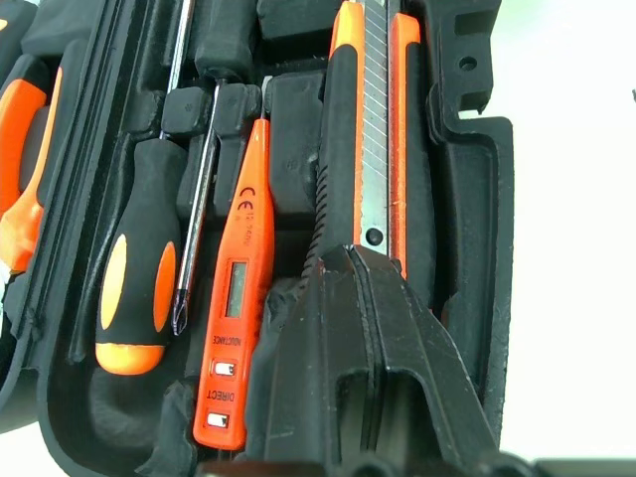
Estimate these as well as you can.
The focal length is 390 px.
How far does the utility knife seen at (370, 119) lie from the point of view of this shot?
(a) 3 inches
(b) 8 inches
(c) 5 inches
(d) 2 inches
c
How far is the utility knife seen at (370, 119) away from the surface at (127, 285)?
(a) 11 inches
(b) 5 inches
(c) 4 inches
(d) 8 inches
c
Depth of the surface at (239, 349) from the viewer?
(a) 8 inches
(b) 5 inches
b
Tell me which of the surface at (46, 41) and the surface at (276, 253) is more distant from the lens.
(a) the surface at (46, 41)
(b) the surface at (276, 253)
a
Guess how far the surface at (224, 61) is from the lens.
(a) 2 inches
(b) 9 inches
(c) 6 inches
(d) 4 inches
c
